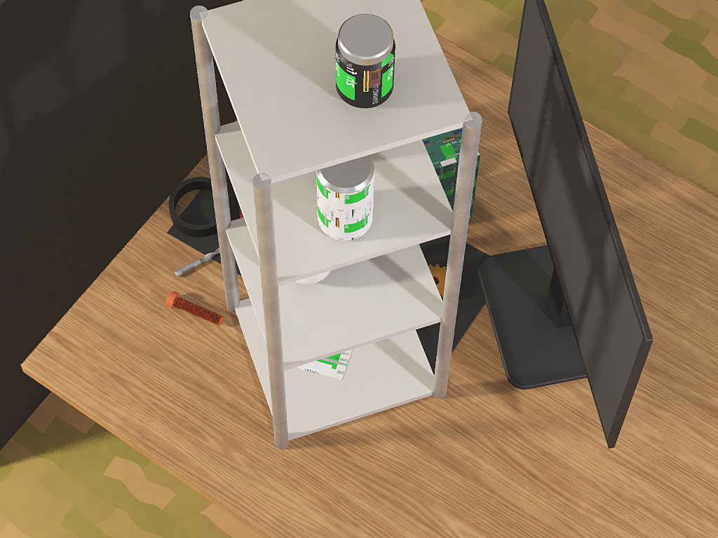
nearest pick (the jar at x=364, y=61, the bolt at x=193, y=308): the jar
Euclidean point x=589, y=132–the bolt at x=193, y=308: 0.7 m
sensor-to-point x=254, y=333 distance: 2.6 m
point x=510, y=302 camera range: 2.6 m
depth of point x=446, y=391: 2.6 m
